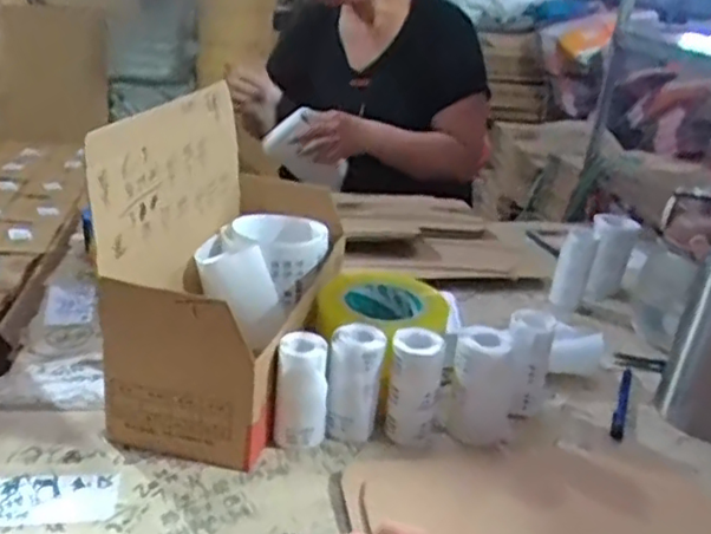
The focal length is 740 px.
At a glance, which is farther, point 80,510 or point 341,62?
point 341,62

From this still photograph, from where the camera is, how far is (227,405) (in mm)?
596

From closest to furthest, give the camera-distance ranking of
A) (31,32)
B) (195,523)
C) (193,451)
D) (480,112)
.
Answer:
(195,523) → (193,451) → (480,112) → (31,32)

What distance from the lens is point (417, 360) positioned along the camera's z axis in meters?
0.633

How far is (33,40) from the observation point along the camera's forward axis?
5.554 feet

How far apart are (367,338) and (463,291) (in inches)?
15.86

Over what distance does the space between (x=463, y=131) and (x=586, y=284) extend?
0.587 m

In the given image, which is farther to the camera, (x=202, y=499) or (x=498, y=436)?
(x=498, y=436)

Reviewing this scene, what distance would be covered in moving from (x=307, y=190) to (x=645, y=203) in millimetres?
991

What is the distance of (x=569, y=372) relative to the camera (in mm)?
811

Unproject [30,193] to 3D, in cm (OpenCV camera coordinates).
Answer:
(-61.3, -13.9, 139.8)

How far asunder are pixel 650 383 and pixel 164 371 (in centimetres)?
56.2

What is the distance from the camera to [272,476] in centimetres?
61.2

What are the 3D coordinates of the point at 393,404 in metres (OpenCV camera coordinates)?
(0.034, 0.122, 0.660)

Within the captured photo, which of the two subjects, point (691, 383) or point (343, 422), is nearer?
point (343, 422)

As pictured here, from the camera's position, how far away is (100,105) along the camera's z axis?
6.170 feet

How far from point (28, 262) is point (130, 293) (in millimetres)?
617

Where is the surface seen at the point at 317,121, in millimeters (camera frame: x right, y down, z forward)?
(-73, -277, 1410)

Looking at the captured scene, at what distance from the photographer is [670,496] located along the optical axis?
25.29 inches

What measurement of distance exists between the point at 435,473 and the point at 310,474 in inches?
4.12

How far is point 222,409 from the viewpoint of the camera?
23.58 inches

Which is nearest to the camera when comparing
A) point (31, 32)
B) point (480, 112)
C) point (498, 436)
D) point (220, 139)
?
point (498, 436)

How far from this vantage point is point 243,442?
1.985 ft
